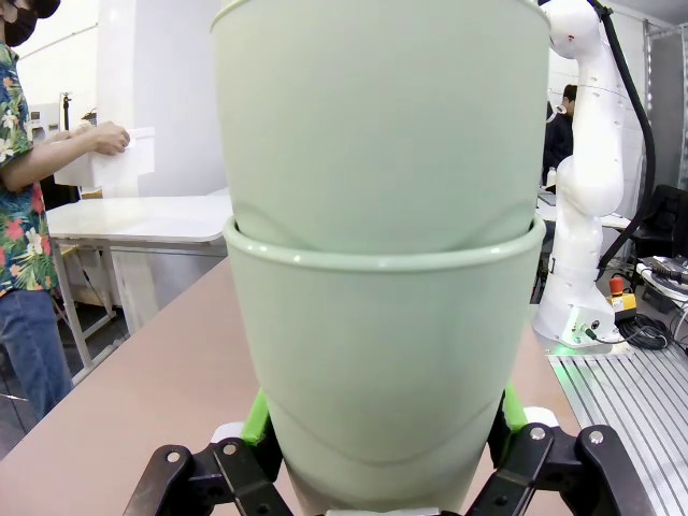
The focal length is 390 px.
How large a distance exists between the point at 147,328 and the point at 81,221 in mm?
1043

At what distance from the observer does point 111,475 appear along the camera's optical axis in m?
0.285

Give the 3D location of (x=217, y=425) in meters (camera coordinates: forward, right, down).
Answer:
(0.371, -0.134, 0.168)

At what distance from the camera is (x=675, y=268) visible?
830mm

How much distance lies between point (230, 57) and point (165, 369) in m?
0.482

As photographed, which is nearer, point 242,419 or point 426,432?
point 426,432

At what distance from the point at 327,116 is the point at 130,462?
1.269 ft

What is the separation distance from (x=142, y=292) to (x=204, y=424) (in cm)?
188.5

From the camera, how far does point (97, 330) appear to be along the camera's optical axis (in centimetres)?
225.2

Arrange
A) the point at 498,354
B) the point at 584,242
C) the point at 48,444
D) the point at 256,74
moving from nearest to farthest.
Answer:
the point at 256,74
the point at 498,354
the point at 48,444
the point at 584,242

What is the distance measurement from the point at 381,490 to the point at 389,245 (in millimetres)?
70

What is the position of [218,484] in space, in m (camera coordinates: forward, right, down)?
(0.087, -0.033, 0.057)

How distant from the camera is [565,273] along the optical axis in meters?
0.721

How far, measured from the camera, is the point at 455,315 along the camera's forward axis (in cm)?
7.2

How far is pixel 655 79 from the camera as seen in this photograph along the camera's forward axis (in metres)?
2.456

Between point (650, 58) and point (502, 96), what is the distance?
13.477 feet

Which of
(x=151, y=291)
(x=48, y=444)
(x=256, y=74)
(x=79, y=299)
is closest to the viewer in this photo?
(x=256, y=74)

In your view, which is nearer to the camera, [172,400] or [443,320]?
[443,320]

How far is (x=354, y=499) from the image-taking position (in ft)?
0.318

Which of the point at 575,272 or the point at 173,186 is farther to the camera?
the point at 173,186

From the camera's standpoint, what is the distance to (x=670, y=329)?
734 mm

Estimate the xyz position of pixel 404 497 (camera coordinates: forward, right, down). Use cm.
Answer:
(9.5, 1.7, 6.5)

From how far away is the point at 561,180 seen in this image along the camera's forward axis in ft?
2.289
